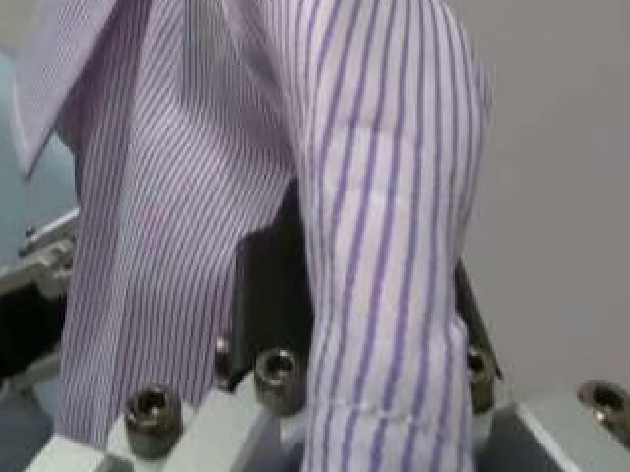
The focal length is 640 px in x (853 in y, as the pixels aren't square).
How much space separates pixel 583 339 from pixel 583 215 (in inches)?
3.51

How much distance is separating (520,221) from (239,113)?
1.773 ft

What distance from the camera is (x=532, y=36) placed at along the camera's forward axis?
24.01 inches

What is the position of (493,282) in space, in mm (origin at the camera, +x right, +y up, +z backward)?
(182, -35, -672)

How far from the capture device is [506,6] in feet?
2.041

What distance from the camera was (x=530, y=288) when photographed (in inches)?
25.50

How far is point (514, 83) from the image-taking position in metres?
0.627

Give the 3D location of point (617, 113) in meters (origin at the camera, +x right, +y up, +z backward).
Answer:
(0.263, 0.081, -0.574)

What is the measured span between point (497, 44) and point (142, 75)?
0.528 meters

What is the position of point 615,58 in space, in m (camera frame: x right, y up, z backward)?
(0.259, 0.116, -0.569)

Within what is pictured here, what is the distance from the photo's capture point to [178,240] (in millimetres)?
157

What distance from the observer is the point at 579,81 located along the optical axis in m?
0.590

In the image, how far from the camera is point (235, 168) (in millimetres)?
153

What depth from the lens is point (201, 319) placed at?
0.501 ft

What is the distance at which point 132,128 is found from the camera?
17.0 centimetres

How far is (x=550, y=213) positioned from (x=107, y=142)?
20.78 inches
